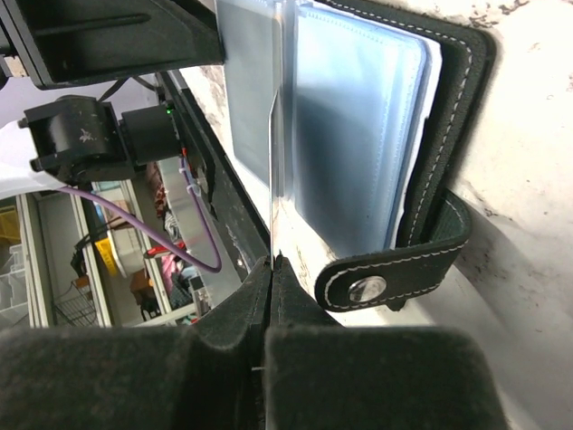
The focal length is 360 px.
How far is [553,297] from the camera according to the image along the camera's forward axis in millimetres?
84

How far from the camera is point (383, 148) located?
0.109m

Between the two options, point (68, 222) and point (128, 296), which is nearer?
point (128, 296)

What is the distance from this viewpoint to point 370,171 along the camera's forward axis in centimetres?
11.8

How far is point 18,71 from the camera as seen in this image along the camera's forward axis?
16.4cm

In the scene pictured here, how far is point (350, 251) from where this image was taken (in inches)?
5.86

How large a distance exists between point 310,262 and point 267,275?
0.100 meters

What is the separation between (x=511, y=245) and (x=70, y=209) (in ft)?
9.400

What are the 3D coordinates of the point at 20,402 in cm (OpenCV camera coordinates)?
(-2.2, 1.6, 3.0)

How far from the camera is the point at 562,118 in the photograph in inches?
2.79

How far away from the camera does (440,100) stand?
0.090 metres

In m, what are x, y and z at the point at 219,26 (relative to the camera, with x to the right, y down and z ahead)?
(-0.033, -0.093, 0.175)

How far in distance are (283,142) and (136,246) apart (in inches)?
88.90

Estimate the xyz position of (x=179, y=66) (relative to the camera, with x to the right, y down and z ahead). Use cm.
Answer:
(-5.4, -7.5, 18.0)

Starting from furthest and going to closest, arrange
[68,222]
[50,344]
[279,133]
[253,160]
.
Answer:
[68,222] → [253,160] → [279,133] → [50,344]

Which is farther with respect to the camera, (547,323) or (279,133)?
(279,133)

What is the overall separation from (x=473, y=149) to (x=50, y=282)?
2.576 metres

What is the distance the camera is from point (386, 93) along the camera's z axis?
100 mm

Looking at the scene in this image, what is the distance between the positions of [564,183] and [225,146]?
0.260 m

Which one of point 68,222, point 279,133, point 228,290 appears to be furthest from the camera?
point 68,222

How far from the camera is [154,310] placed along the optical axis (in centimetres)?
219.6

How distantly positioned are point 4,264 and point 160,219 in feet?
3.263

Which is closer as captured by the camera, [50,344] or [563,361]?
[50,344]
